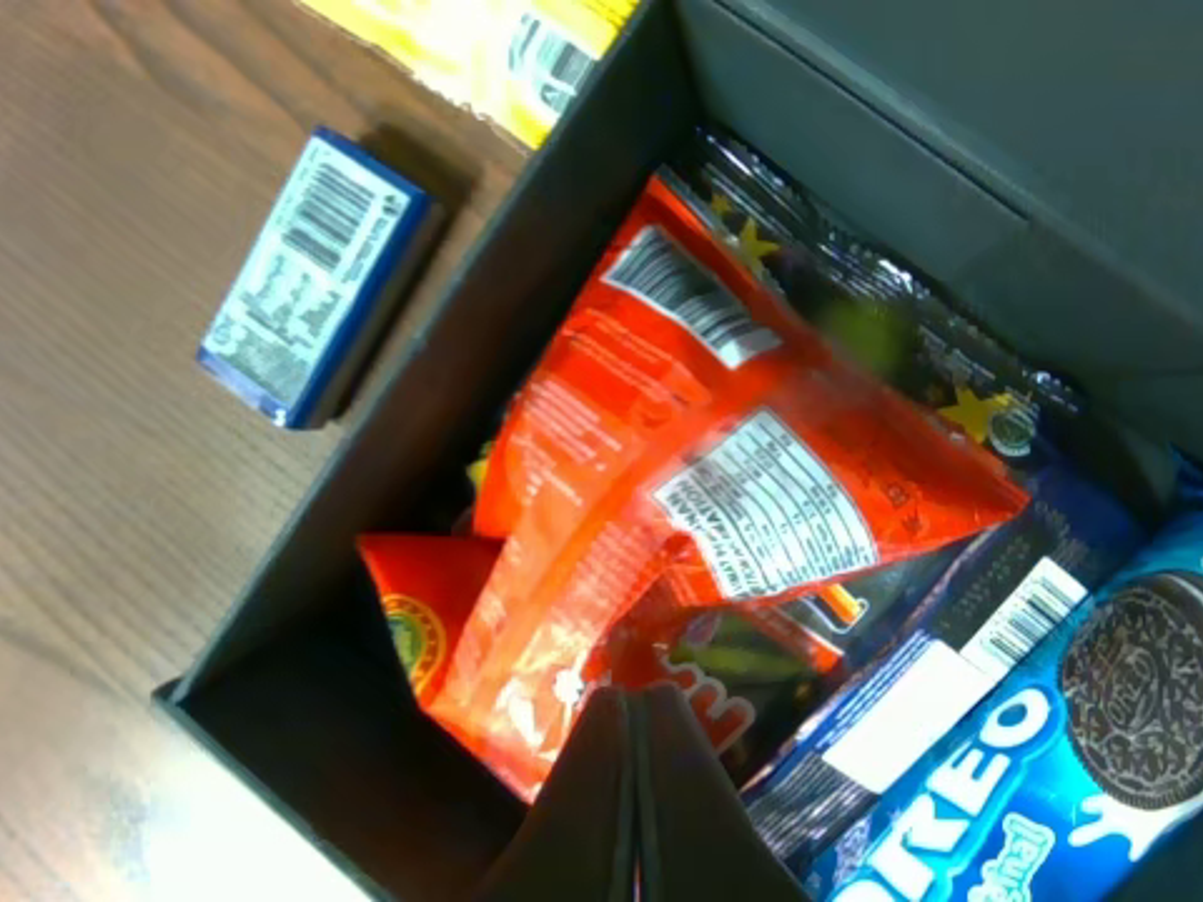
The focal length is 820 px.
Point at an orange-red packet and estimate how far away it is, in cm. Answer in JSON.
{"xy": [713, 467], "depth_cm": 16.2}
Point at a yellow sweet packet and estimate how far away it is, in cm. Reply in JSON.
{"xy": [507, 53], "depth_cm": 20.7}
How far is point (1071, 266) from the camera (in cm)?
14.2
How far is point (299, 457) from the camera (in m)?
0.252
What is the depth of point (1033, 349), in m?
0.192
